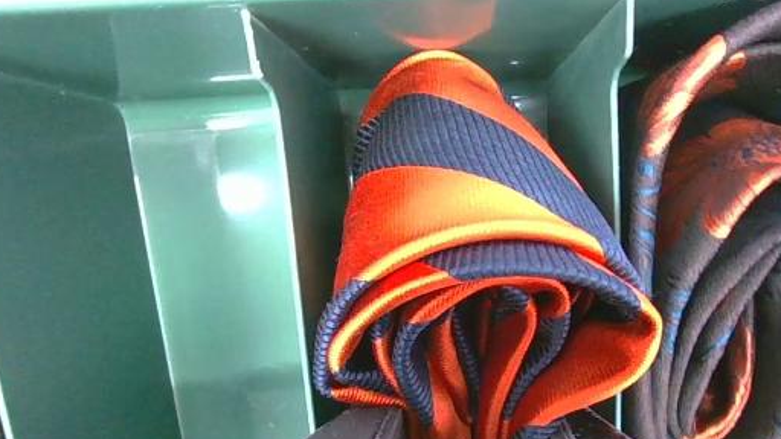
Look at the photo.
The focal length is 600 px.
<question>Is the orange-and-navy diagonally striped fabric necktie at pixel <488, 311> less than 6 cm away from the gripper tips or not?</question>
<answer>yes</answer>
